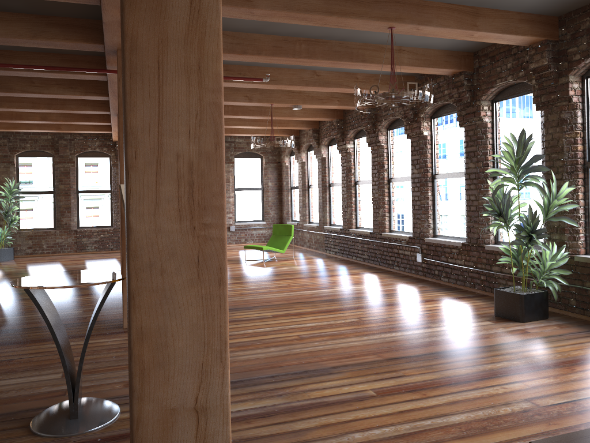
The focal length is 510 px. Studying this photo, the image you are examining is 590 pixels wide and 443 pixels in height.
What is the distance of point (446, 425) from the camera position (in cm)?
309

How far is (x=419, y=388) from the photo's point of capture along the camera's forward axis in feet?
12.2

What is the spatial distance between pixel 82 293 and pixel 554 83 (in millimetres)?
7163

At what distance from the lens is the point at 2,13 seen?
5263mm

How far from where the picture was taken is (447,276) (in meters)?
7.91

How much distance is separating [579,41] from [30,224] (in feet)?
43.8

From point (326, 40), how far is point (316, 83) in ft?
5.08

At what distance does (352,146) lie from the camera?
11.3m

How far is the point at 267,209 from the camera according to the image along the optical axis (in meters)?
15.8

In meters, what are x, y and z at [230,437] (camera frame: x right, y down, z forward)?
(-0.20, 0.73, 1.56)

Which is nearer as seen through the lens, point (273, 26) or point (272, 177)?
point (273, 26)

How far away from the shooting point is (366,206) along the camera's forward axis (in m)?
10.8

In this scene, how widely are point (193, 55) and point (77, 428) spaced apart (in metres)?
2.61

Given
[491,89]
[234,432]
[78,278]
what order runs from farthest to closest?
[491,89] → [78,278] → [234,432]

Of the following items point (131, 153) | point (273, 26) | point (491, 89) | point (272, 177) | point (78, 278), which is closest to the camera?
point (131, 153)

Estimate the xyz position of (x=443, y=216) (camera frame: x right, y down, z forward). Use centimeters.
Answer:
(241, 30, 826)

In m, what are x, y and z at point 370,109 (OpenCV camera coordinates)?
(0.82, -0.96, 5.59)

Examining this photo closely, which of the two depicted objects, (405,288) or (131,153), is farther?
(405,288)

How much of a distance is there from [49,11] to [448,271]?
6356mm

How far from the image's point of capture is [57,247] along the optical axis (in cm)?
1384

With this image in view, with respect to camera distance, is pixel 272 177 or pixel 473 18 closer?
pixel 473 18

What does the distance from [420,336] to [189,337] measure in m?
3.98

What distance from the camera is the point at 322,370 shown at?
415 cm
